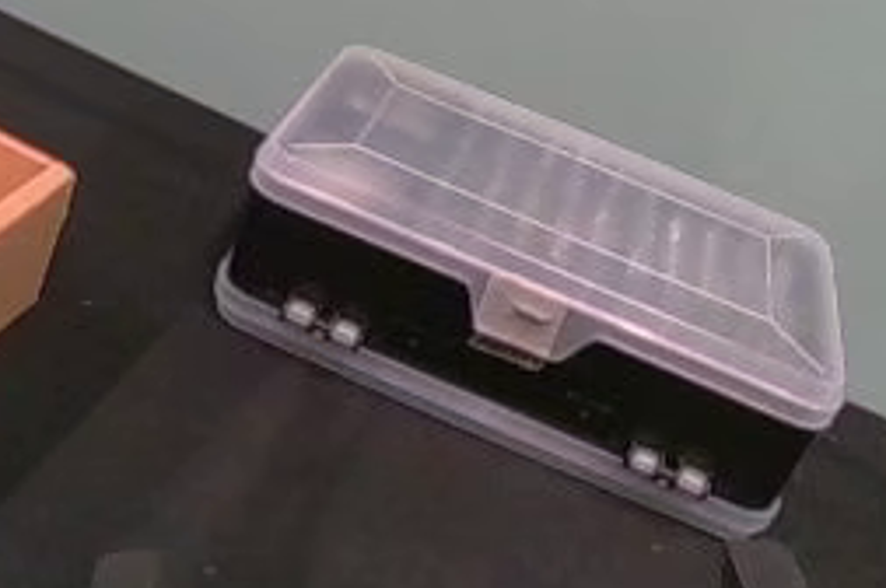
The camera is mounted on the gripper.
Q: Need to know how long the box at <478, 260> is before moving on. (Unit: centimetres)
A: 15.1 cm
